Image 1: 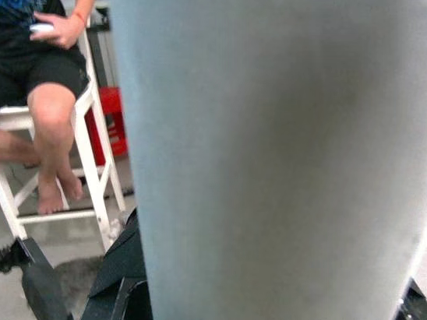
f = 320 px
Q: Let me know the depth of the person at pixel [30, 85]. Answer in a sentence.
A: The person at pixel [30, 85] is at a depth of 907 mm.
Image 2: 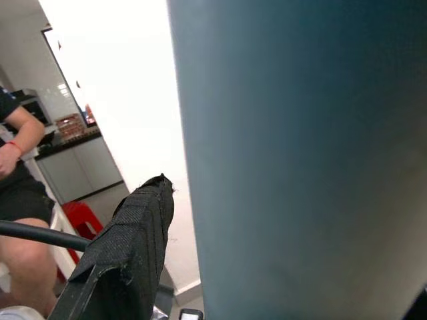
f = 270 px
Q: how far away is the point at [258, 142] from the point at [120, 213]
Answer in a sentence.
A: The point at [258, 142] lies at a distance from the point at [120, 213] of about 50 mm.
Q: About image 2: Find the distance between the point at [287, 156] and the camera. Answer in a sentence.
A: The range from the camera to the point at [287, 156] is 44 mm.
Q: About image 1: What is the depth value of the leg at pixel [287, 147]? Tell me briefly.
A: The leg at pixel [287, 147] sits 45 mm from the camera.
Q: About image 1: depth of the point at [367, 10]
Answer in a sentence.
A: Judging by eye, the point at [367, 10] is 39 mm from the camera.
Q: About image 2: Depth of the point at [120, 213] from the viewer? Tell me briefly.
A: The point at [120, 213] is at a depth of 77 mm.
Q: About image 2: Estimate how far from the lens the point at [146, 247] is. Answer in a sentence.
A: The image puts the point at [146, 247] at a depth of 71 mm.
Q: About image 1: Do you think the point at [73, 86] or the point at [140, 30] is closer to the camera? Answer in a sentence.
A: Of the point at [73, 86] and the point at [140, 30], the shallower in depth is the point at [140, 30].
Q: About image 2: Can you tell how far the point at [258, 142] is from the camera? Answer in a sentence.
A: Seen from the camera, the point at [258, 142] lies at a depth of 45 mm.
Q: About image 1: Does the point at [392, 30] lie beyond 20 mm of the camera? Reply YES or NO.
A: YES
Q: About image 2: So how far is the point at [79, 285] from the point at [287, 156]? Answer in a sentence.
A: The point at [287, 156] lies at a distance from the point at [79, 285] of about 53 mm.
